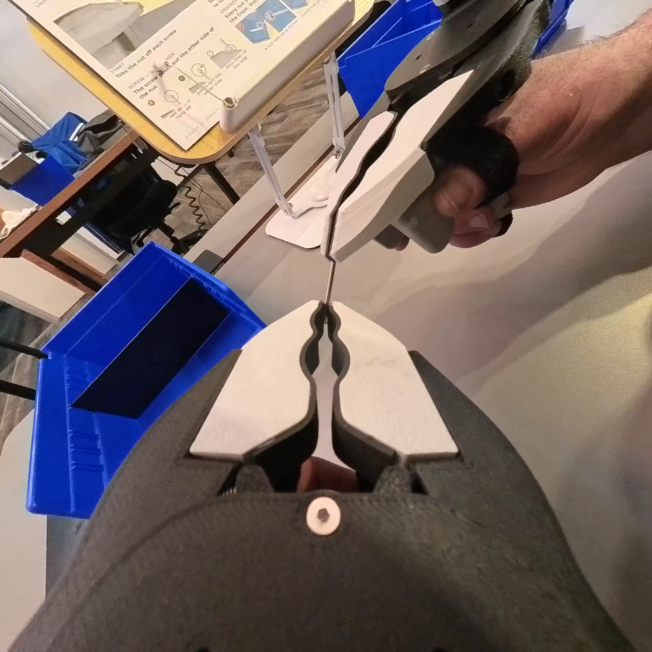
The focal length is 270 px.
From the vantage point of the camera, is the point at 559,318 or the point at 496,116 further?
the point at 559,318

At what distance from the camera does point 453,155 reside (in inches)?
4.74

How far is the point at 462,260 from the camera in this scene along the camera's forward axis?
0.263 m

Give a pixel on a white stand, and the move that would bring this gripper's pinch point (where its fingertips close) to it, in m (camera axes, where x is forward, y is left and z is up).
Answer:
(300,225), offset (0.290, 0.041, 0.148)

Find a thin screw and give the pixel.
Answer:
[330, 284]

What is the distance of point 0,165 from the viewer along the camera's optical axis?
3.500 ft

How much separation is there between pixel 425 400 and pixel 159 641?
6.8 centimetres

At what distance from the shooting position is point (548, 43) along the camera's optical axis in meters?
0.389

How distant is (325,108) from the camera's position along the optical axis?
2.935 m

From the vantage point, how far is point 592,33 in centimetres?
35.6

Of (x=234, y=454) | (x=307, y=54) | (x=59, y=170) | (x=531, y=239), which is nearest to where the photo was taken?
(x=234, y=454)

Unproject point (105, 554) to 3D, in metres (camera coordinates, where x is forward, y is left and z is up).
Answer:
(0.047, 0.038, -0.039)

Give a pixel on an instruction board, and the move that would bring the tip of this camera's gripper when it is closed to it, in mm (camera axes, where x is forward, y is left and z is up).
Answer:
(197, 60), offset (148, 136, 272)

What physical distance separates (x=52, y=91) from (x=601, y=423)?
4807mm

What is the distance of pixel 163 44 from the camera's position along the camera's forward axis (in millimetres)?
286

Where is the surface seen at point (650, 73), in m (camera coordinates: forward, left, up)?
(0.128, -0.151, 0.118)

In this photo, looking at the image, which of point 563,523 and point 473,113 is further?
point 563,523

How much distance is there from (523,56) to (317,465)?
23.0 centimetres

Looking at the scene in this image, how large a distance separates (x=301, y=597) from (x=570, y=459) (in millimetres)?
189

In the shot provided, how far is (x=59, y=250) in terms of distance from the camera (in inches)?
79.46
